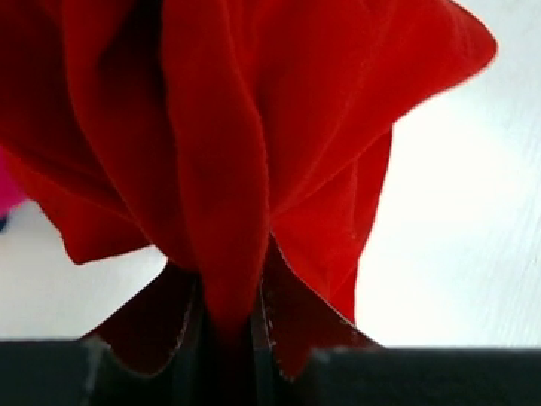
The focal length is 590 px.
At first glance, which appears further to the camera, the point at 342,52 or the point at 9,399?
the point at 342,52

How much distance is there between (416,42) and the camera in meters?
0.173

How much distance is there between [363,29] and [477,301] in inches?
11.82

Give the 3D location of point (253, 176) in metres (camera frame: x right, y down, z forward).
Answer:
(-0.003, -0.005, 0.111)

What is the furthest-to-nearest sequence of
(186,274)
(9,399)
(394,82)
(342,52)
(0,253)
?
(0,253) → (394,82) → (342,52) → (186,274) → (9,399)

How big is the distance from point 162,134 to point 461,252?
12.54 inches

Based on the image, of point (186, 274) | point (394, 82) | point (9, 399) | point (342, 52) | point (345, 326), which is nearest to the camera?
point (9, 399)

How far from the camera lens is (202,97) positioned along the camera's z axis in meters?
0.109

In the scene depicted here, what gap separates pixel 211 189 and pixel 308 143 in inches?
1.56

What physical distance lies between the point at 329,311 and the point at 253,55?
0.065m

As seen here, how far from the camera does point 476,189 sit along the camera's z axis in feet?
1.263

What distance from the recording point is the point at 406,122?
37.1 cm

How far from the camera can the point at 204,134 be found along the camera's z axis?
110mm

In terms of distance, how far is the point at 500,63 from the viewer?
0.365m

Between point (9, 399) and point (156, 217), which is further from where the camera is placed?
point (156, 217)

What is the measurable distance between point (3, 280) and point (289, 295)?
1.112 ft

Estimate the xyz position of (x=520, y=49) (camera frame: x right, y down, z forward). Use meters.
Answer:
(0.155, -0.095, 0.364)

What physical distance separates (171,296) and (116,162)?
0.033 m

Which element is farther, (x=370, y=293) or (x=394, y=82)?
(x=370, y=293)

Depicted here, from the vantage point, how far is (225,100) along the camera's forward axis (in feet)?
0.359

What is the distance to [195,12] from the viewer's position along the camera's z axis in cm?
10.4

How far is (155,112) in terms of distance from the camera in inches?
4.59

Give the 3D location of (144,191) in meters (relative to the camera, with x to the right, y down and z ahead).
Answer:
(-0.025, -0.002, 0.115)
